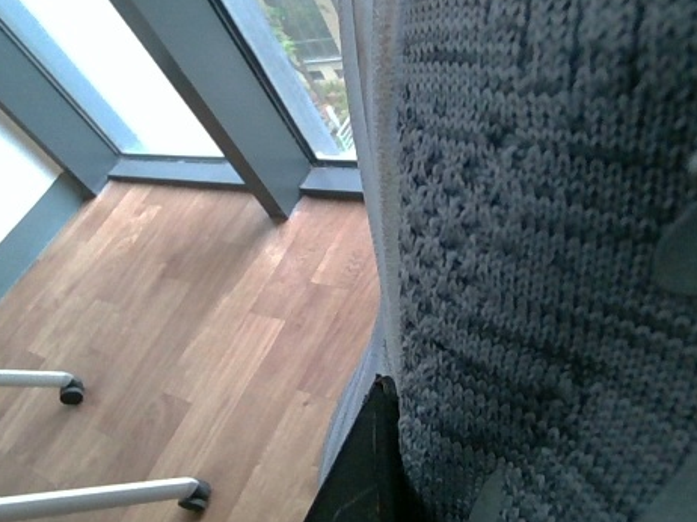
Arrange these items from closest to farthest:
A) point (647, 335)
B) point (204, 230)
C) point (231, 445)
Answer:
1. point (647, 335)
2. point (231, 445)
3. point (204, 230)

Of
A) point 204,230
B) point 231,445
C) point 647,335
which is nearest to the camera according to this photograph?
point 647,335

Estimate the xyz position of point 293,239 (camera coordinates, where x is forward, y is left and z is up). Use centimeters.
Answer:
(129.2, 11.7, 4.6)

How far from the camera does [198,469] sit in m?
0.985

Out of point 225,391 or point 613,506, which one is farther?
point 225,391

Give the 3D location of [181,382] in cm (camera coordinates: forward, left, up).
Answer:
(113.9, 31.4, -22.9)

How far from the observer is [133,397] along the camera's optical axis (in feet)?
3.837

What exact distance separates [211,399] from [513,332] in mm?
1072

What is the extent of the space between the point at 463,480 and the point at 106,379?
1.294 m

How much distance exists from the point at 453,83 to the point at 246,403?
1.020m

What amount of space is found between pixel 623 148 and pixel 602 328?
0.018m

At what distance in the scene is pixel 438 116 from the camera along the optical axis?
0.239 ft

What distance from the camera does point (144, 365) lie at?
1.217 meters

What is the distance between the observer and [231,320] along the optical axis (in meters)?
1.198

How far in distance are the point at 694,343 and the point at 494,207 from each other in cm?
2.4

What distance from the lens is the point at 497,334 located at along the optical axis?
0.066 metres

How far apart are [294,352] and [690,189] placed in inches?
40.83

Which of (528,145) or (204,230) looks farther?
(204,230)

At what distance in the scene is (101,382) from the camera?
1.238 m

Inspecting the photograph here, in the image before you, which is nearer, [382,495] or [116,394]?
[382,495]

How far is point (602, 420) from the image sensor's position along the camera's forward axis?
0.060 meters

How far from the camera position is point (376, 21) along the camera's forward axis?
89mm

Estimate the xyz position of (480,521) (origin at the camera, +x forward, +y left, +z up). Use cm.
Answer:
(6.9, -1.5, -3.0)
